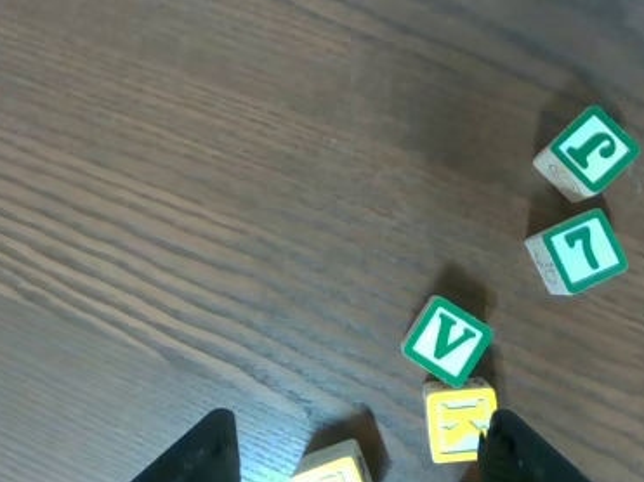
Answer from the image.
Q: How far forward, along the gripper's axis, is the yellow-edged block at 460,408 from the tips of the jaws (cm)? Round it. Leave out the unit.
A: 12
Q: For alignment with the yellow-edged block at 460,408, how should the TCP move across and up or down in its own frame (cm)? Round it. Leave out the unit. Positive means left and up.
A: (-5, -10)
